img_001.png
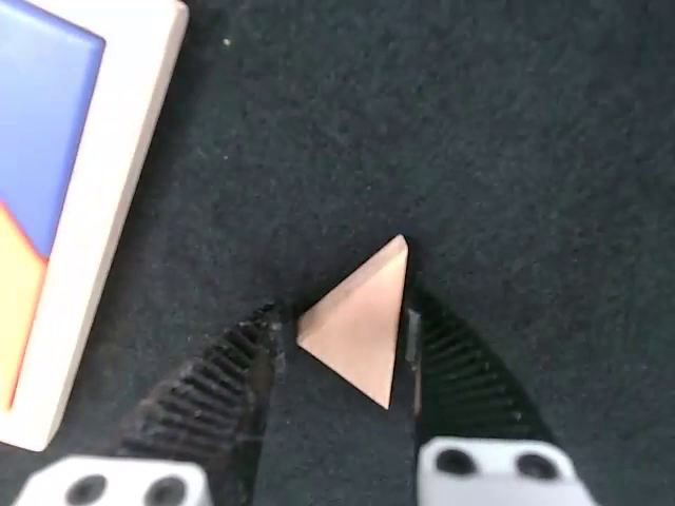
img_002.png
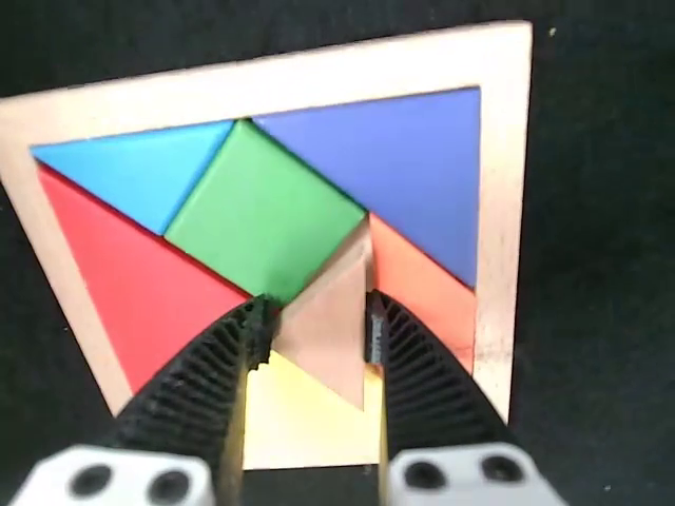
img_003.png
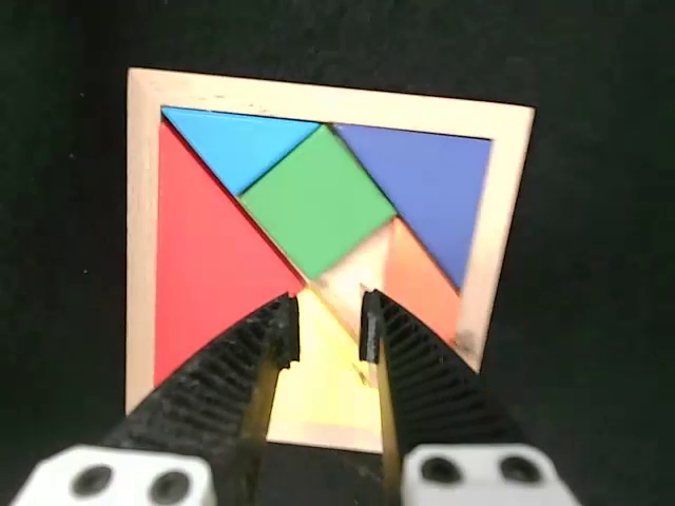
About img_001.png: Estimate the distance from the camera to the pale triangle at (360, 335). ~4.9 inches
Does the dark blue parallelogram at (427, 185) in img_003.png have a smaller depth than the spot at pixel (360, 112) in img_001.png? no
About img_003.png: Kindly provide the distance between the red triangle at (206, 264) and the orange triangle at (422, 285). ~2.9 inches
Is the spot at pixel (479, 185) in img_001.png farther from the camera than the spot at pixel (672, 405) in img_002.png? no
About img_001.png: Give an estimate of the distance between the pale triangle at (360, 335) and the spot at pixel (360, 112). ~2.2 inches
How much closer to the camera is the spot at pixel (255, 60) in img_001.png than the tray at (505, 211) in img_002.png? 0.9 inches
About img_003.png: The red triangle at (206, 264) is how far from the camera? ~6.4 inches
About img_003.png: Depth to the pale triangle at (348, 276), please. ~6.5 inches
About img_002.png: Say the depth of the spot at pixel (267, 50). ~4.3 inches
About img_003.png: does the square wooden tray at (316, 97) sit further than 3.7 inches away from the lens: yes
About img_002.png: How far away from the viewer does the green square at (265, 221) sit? ~5.0 inches
